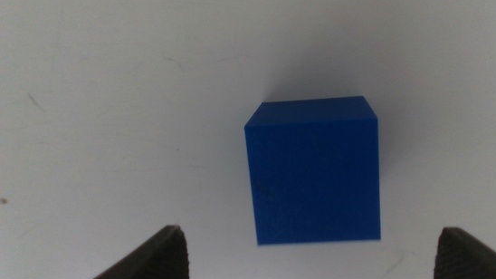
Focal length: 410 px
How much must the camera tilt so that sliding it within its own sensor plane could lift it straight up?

75 deg.

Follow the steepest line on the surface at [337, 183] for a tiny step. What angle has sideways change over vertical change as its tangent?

88 deg.

